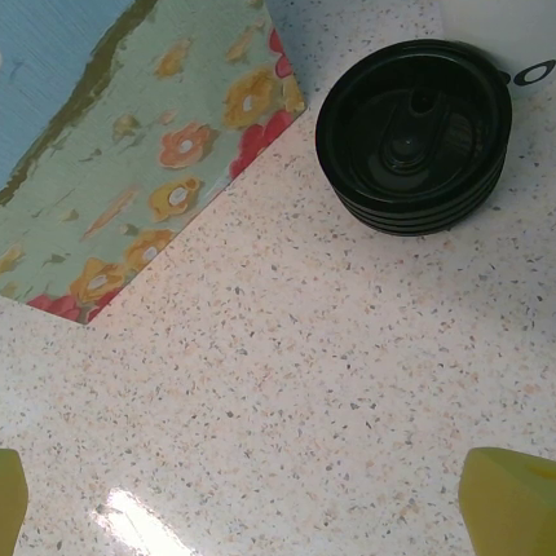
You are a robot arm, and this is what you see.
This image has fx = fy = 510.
Operator: narrower than 4 centimetres, the stacked loose black lids?
Robot: Nope
